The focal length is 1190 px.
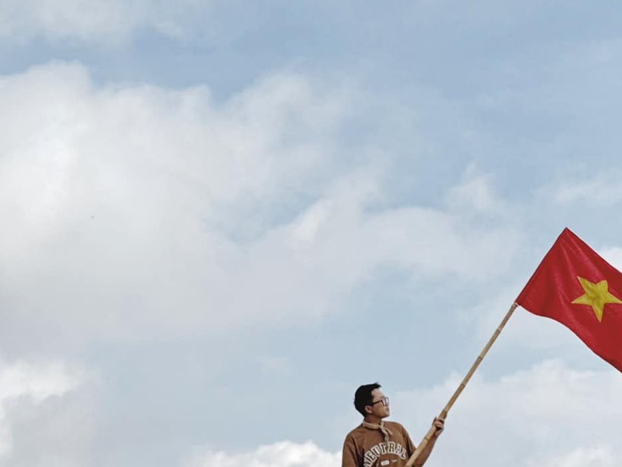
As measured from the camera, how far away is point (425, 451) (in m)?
11.4

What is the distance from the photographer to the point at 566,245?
1260cm

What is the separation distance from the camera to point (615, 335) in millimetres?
12388

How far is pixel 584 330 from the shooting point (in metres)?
12.4

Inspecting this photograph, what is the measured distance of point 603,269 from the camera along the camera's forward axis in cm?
1256

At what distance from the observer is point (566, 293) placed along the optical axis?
12.4 metres

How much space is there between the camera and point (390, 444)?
11.5 metres
